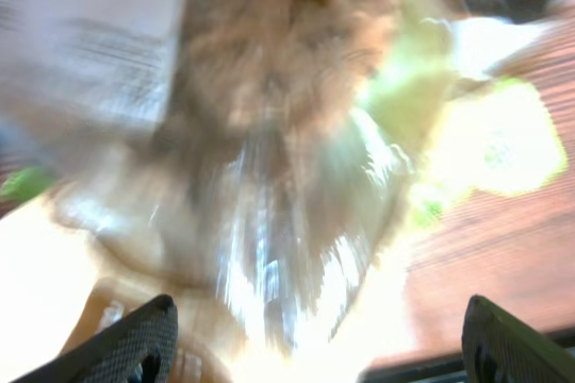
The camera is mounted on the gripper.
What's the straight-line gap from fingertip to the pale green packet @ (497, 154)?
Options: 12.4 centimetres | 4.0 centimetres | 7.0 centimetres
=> 12.4 centimetres
